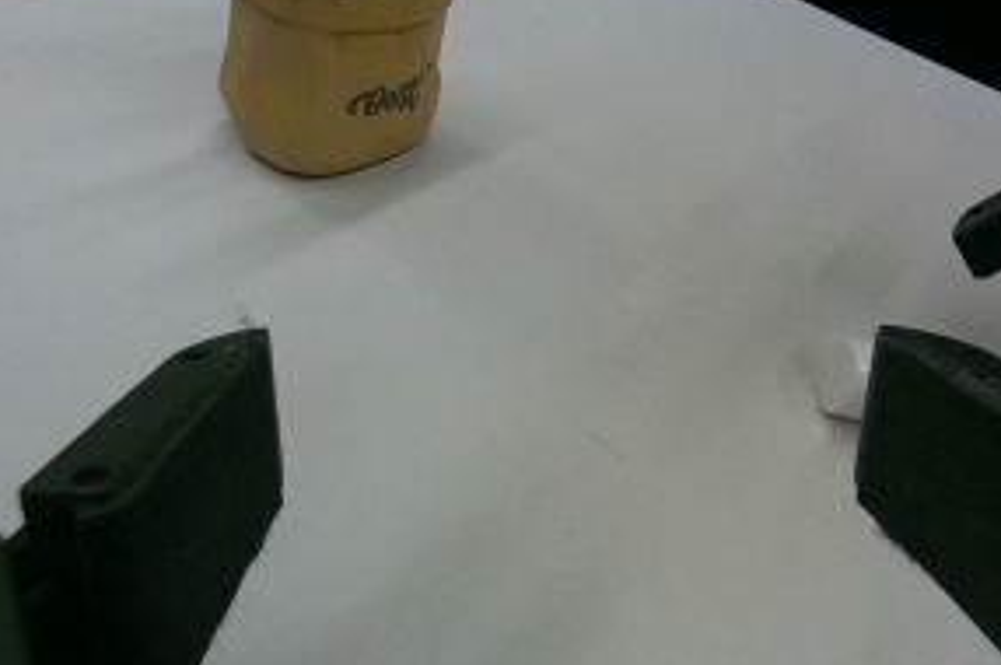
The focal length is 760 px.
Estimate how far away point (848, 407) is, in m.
0.238
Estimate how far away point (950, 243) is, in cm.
34.1
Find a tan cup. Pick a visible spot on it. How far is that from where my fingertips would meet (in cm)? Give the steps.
Where the fingertips would meet: at (579, 358), depth ≈ 11.2 cm
Tan cup: at (327, 78), depth ≈ 25.8 cm
Forward = object depth − fingertip depth = 25.8 − 11.2 = 14.6 cm
Right of the fingertips ≈ -7.2 cm
Down from the fingertips ≈ -8.7 cm
Distance = √(forward² + right² + down²) = √(14.6² + (-7.2)² + (-8.7)²) = 18.5 cm
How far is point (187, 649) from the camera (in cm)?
7.4
